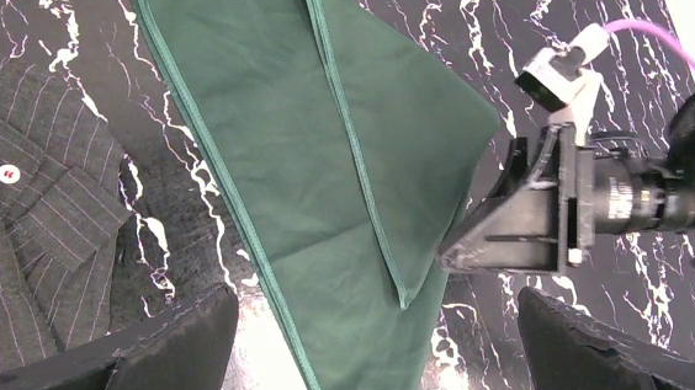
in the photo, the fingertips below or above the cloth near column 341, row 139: below
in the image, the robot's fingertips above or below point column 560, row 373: above
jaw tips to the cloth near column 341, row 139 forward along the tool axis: 259 millimeters
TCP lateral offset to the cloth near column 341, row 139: left: 39 millimeters
